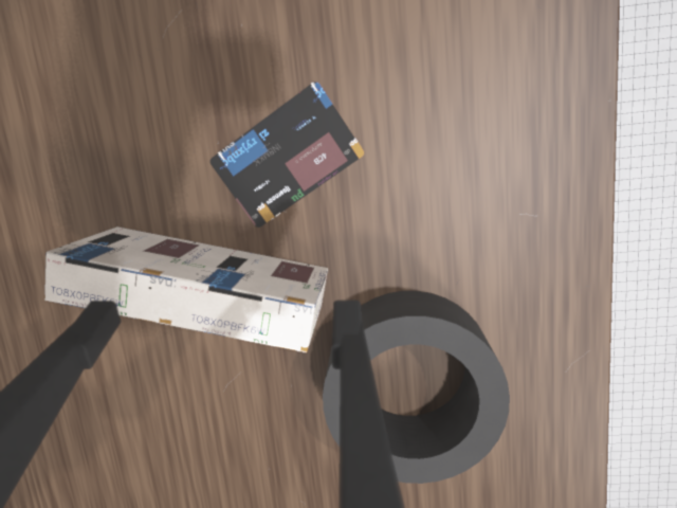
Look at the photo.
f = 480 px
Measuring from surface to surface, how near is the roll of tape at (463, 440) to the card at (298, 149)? roughly 82 mm
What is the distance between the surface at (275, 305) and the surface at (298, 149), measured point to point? roughly 107 mm
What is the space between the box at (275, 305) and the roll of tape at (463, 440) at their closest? roughly 19 mm
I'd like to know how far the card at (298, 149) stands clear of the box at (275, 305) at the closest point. roughly 18 mm
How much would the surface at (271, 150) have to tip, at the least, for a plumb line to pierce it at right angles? roughly 0°
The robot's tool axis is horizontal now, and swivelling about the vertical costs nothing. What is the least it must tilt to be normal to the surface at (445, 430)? roughly 0°
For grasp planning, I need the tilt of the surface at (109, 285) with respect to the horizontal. roughly 0°
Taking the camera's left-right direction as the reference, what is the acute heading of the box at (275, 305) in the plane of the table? roughly 10°
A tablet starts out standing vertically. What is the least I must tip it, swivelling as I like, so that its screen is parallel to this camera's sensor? roughly 76°
